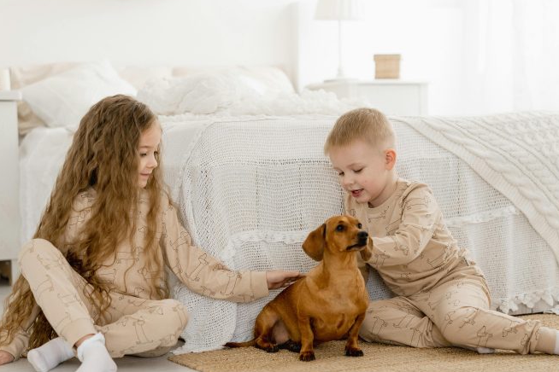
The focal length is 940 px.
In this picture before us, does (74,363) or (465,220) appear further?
(465,220)

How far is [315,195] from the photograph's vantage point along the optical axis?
2.23 m

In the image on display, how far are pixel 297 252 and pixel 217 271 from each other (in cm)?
23

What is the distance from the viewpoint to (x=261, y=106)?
108 inches

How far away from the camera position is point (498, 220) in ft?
7.99

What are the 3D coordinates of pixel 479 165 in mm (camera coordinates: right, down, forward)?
(520, -55, 2420)

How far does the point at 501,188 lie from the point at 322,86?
2.04 m

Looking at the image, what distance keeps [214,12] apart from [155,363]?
9.23 feet

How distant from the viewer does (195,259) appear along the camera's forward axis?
208 cm

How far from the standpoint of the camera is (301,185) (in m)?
2.23

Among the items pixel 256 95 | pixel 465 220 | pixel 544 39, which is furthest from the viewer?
pixel 544 39

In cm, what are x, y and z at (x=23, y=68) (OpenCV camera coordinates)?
(-110, -50, 409)

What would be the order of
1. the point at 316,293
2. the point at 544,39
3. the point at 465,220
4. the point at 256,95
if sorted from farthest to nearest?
the point at 544,39 > the point at 256,95 > the point at 465,220 > the point at 316,293

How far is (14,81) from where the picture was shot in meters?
4.04

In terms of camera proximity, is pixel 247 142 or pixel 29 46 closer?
pixel 247 142

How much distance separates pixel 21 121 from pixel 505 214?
6.56 feet

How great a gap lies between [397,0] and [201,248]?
10.3 feet

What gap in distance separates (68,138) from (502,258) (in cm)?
150

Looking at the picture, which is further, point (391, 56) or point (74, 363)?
point (391, 56)

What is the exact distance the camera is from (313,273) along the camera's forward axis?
1921mm

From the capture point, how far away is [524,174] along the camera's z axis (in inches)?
96.7

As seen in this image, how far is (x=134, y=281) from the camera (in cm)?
207

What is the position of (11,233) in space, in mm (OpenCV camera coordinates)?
(-960, 171, 3401)
